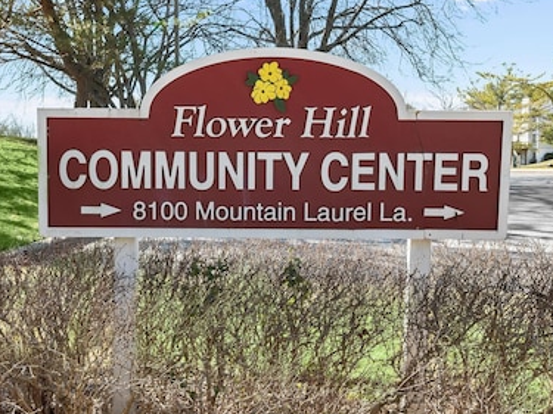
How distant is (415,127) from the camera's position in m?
3.43

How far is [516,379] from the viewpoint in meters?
3.03

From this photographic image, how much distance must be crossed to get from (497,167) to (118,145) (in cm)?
203

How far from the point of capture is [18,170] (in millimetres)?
17383

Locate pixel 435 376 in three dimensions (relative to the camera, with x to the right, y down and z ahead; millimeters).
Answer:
(704, 747, 2896)

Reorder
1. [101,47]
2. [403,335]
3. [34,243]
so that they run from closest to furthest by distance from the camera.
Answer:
[403,335] < [34,243] < [101,47]

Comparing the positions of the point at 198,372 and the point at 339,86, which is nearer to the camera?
the point at 198,372

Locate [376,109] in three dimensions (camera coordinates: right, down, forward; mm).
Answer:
(537, -522, 3425)

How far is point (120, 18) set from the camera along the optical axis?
1205cm

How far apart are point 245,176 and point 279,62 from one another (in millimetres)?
636

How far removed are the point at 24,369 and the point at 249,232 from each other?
4.30ft

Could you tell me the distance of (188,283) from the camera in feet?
11.7

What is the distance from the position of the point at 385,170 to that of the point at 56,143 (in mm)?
1765

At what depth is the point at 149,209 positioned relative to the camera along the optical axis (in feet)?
11.3

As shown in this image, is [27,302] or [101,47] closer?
[27,302]

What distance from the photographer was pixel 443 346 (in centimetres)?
291

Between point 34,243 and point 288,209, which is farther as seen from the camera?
point 34,243

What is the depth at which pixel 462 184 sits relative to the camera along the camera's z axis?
3.46 metres

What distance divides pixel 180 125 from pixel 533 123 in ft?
164

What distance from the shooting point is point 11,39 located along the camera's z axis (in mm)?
13657

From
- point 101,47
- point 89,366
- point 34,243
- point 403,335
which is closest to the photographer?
point 89,366

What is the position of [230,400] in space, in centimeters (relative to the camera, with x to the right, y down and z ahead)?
(-20, 85, 289)

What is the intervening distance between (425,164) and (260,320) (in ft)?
3.99
